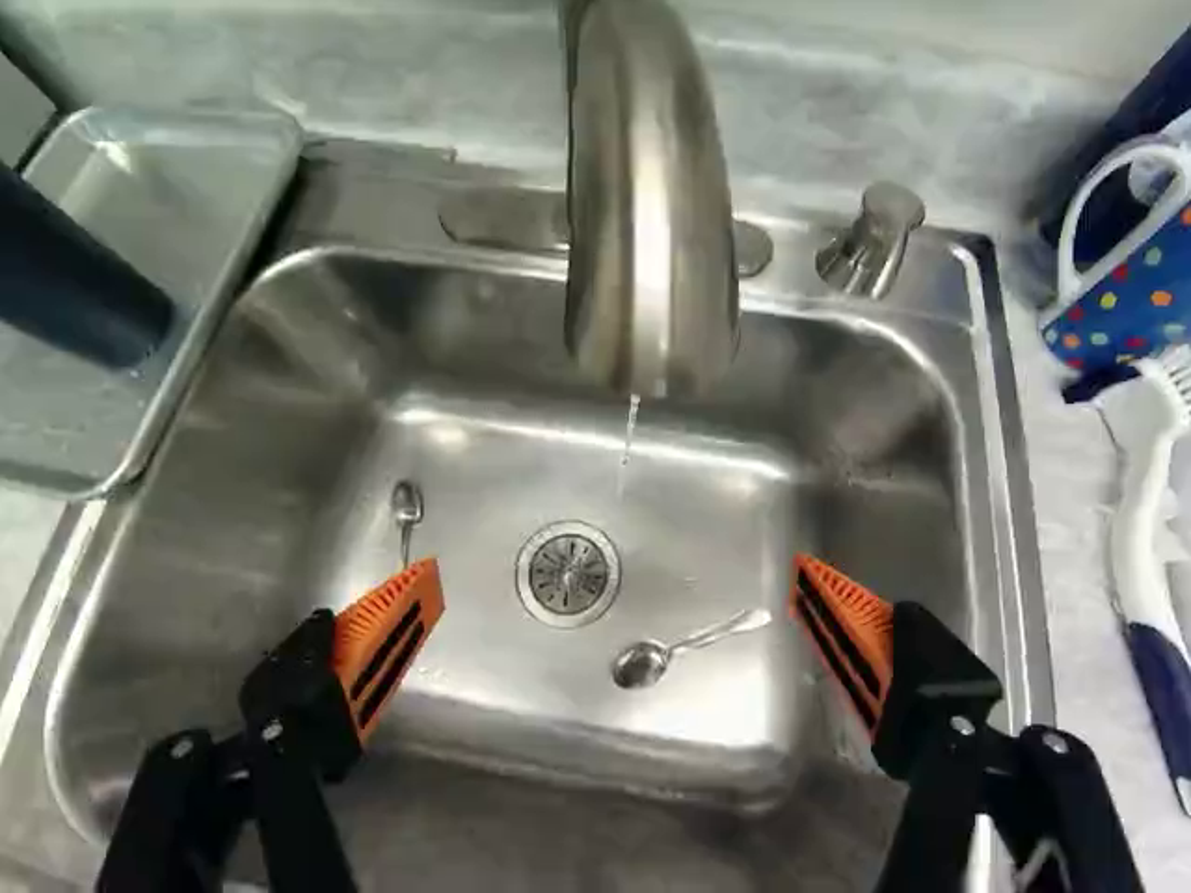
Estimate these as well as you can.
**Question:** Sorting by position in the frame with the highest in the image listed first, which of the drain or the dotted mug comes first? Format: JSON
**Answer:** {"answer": "the dotted mug"}

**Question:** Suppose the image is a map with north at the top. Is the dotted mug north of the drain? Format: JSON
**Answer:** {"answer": "yes"}

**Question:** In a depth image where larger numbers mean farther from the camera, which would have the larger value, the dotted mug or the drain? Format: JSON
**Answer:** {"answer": "the drain"}

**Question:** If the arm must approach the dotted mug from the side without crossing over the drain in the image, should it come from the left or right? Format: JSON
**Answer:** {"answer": "right"}

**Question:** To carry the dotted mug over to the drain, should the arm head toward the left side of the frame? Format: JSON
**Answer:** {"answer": "yes"}

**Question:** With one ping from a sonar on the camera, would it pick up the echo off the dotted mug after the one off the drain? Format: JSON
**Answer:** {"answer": "no"}

